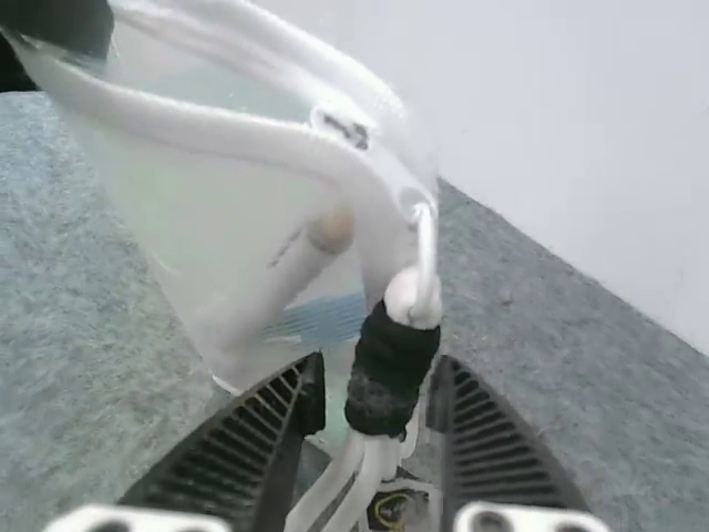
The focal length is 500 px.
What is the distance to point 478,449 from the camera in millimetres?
94

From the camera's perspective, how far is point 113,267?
0.32 metres

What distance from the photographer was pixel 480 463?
90 mm

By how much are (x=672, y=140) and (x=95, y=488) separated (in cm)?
41.0

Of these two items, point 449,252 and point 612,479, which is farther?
point 449,252

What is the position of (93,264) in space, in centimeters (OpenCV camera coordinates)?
(-17.4, -0.2, 32.2)

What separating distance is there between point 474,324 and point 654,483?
133 mm

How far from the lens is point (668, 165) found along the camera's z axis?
0.36 meters

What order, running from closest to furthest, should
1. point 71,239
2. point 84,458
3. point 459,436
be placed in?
1. point 459,436
2. point 84,458
3. point 71,239

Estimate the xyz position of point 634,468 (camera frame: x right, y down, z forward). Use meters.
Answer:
(0.150, 0.112, 0.279)

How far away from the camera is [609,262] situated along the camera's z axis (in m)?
0.40

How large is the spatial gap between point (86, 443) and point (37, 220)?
0.18 metres

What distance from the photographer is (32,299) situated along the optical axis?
29.5cm

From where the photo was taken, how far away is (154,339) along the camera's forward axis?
0.945 feet

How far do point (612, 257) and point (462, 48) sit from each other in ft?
0.75

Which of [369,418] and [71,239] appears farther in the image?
[71,239]

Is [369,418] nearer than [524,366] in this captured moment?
Yes

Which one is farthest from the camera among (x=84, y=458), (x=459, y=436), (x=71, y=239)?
(x=71, y=239)

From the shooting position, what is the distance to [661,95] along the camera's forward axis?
1.145 ft

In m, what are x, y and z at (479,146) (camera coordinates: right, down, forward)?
(0.107, -0.112, 0.465)

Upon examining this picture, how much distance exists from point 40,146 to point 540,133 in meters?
0.41

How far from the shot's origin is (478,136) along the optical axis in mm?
464

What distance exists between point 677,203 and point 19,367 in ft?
1.42
